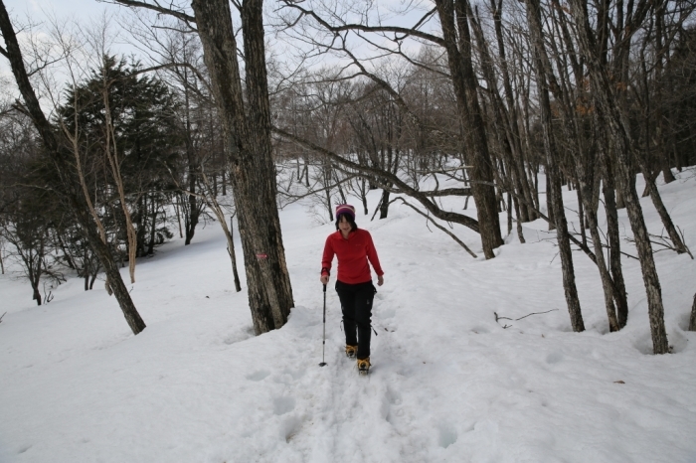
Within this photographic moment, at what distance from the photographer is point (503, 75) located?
11.7 metres

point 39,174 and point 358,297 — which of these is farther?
point 39,174

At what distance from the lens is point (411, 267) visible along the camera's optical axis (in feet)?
26.6

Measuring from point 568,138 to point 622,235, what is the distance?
19.5 ft

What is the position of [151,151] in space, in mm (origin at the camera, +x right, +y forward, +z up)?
(-11429, 20953, 4658)

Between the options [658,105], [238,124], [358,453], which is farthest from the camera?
[658,105]

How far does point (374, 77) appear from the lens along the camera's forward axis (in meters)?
8.53

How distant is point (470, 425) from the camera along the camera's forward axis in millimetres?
2771

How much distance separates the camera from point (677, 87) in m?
14.4

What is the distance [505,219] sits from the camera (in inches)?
572

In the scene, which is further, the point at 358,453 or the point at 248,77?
the point at 248,77

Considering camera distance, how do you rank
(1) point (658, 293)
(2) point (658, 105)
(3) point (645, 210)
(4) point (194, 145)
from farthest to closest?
(4) point (194, 145) → (2) point (658, 105) → (3) point (645, 210) → (1) point (658, 293)

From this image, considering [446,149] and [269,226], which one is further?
[446,149]

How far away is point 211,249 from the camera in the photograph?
70.6ft

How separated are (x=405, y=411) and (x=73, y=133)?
2061 centimetres

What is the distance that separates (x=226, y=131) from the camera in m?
4.57

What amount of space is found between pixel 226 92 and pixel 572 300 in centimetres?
487

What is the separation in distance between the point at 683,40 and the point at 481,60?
962cm

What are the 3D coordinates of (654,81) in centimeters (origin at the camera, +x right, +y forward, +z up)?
(1151, 1351, 561)

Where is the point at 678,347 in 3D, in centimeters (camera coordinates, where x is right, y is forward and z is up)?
(311, 338, -109)

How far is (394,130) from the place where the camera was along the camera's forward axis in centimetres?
2197

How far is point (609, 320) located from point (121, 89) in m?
22.5

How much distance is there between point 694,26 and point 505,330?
16332 mm
